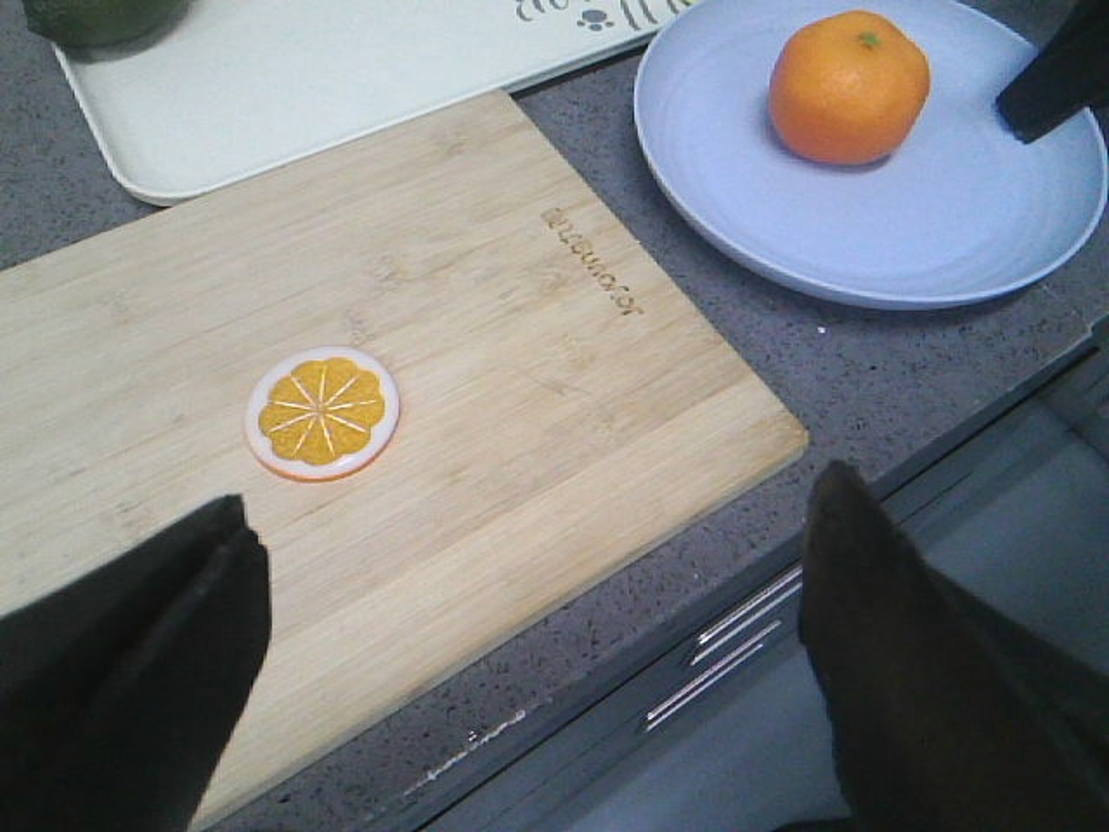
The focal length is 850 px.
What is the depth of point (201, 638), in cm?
8.8
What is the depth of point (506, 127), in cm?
41.7
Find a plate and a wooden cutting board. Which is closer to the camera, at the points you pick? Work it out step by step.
Plate: pixel (967, 215), depth ≈ 40.8 cm
Wooden cutting board: pixel (579, 415), depth ≈ 33.3 cm
Compare the depths: 33.3 < 40.8
Closer to the camera: wooden cutting board
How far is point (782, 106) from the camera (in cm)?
40.9
